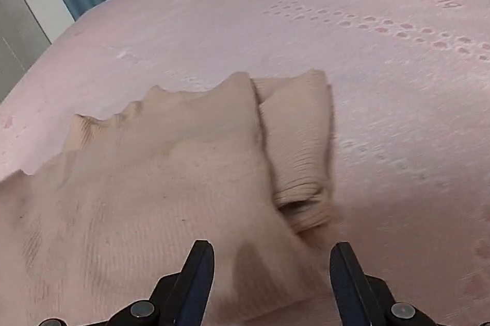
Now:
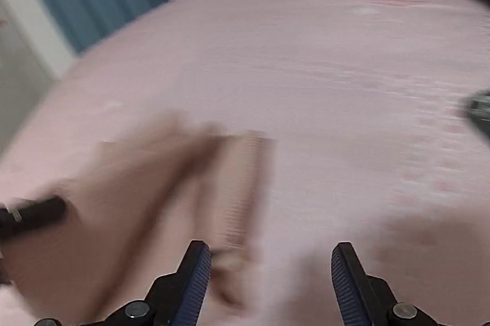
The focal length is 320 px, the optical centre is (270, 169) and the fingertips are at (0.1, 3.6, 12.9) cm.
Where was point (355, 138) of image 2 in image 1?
[439, 92]
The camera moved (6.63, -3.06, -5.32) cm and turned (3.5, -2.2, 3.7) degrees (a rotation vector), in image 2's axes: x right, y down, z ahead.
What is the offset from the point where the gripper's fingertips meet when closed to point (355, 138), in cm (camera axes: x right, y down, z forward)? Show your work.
Same point in image 1: (439, 92)
Lens distortion: too large to triangulate
Depth by eye ≈ 28.8 cm
Right of the camera ≈ 7.9 cm
Down from the camera ≈ -2.8 cm
Offset = (right, down, depth) − fingertips = (7.9, -2.8, 28.8) − (0.1, 3.6, 12.9) = (7.8, -6.4, 15.9) cm
If I closed now, would that point be between the fingertips? no
